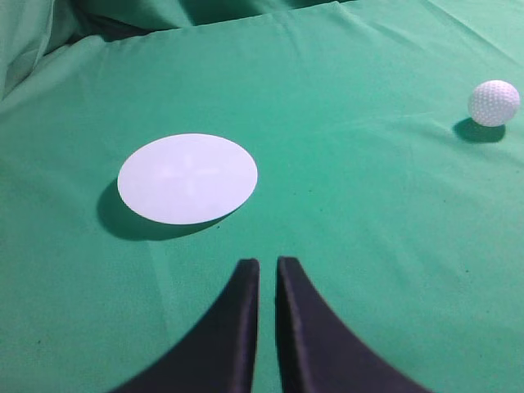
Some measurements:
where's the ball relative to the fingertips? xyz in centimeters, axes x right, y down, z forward [19.3, -9.9, 22.2]
